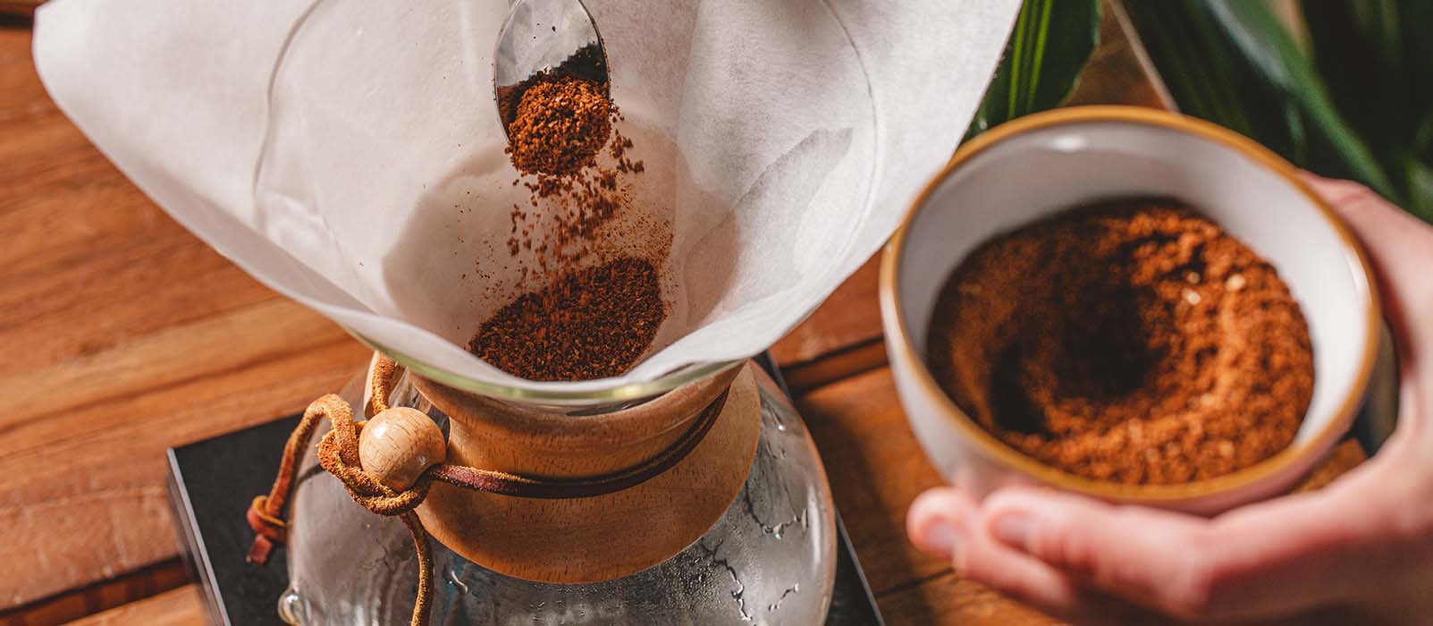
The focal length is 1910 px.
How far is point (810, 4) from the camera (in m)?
0.535
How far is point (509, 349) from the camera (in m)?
0.555
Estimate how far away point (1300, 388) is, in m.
0.435
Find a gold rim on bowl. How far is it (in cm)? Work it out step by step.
Position in the image: (1091, 483)
Opposite edges: (884, 255), (1370, 367)
Span in the image = √((1370 − 884)² + (367 − 255)²) = 499 px
Physical span ≈ 11.1 cm
Depth = focal length × physical span / span in the image = 1910 × 11.1 / 499 = 42.5 cm
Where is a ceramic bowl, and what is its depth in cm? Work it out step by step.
Position in the image: (1114, 171)
Opposite edges: (886, 257), (1376, 300)
Span in the image = √((1376 − 886)² + (300 − 257)²) = 492 px
Physical span ≈ 11.6 cm
Depth = focal length × physical span / span in the image = 1910 × 11.6 / 492 = 45.0 cm
